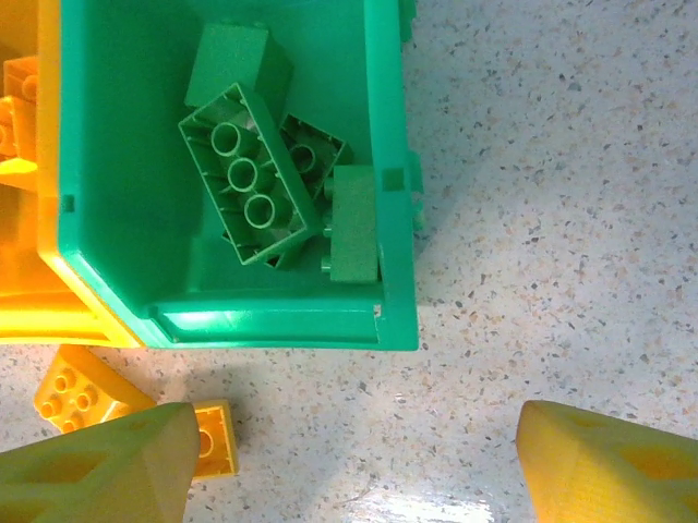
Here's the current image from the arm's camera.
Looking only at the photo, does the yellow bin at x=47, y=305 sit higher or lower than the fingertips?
The yellow bin at x=47, y=305 is higher in the photo.
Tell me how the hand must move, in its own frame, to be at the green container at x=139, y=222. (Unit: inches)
About 3.5 inches left, 0.4 inches up and 3.8 inches forward.
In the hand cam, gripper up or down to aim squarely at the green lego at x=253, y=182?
Up.
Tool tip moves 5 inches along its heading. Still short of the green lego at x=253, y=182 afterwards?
no
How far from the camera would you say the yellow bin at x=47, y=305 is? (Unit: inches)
I'd say 7.5 inches.
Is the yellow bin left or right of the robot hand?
Left!
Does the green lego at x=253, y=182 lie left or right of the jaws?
That's left.
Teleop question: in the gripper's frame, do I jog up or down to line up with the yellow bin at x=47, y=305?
In the end effector's frame, the vertical direction toward the yellow bin at x=47, y=305 is down.
